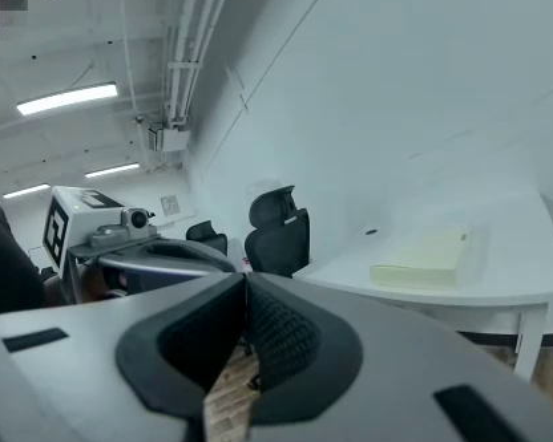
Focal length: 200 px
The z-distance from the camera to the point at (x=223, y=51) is 179 cm.
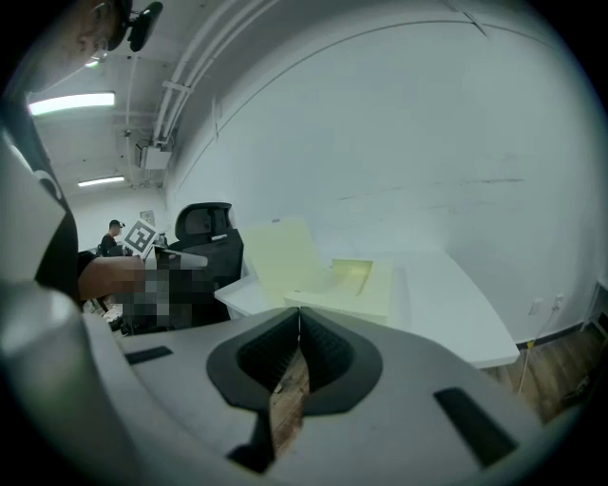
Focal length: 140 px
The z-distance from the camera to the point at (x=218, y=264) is 73 cm.
